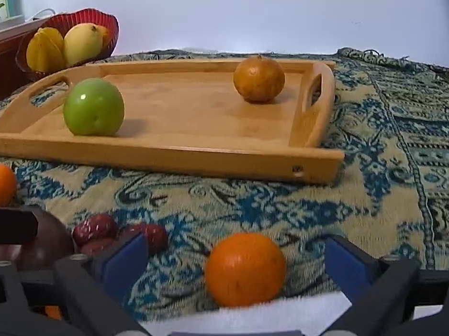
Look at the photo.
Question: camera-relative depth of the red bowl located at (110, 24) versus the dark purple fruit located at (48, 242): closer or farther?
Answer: Farther.

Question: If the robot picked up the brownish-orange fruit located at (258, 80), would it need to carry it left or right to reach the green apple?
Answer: Left.

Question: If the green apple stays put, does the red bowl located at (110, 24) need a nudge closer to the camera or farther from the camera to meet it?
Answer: Closer.

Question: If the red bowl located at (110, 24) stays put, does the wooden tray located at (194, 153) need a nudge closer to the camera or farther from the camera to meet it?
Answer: Farther.

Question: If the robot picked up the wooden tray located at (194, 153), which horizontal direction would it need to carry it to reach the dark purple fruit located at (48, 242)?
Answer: Left.

